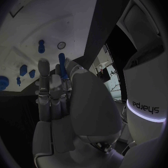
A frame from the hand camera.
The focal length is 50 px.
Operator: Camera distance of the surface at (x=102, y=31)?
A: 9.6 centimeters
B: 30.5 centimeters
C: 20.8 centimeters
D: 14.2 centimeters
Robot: D: 14.2 centimeters
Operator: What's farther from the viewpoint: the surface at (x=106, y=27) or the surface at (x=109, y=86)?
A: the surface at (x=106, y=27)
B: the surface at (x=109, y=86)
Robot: B: the surface at (x=109, y=86)
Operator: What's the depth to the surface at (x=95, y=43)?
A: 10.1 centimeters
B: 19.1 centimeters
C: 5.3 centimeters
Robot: B: 19.1 centimeters
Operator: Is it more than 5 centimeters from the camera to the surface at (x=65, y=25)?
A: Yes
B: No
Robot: A: Yes
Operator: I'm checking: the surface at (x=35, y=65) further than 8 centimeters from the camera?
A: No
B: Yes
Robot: B: Yes
